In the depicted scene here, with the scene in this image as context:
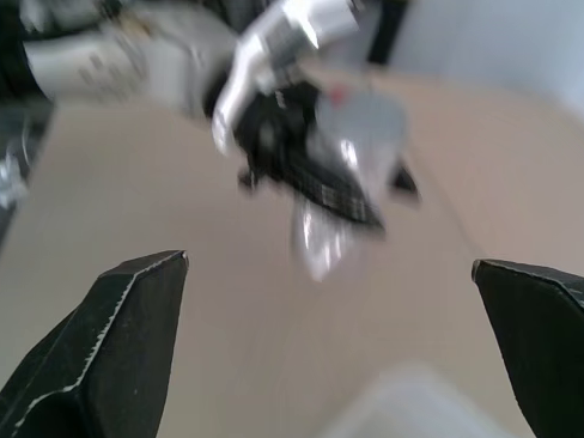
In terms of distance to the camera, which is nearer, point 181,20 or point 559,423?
point 559,423

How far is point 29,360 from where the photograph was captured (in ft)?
0.20

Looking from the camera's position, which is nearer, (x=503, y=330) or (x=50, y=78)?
(x=503, y=330)

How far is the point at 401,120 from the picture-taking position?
0.854ft

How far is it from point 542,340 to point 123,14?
1.024 feet

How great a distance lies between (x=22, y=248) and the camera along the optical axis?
0.33m

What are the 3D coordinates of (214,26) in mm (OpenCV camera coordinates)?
(-51, -127, 311)

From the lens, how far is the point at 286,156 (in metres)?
0.26

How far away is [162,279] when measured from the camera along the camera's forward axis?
0.09 metres

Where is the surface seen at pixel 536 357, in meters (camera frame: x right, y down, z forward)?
(0.042, 0.024, 0.081)

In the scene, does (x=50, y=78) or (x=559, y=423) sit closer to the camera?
(x=559, y=423)

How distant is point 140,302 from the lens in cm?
7.5

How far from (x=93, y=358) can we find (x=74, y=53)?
0.940 feet

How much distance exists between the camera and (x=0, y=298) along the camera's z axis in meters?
0.30

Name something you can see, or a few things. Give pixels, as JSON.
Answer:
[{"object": "jar", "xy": [321, 241]}]

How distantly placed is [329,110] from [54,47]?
0.18 m

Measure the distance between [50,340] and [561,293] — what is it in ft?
0.25

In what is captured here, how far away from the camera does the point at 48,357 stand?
62 mm
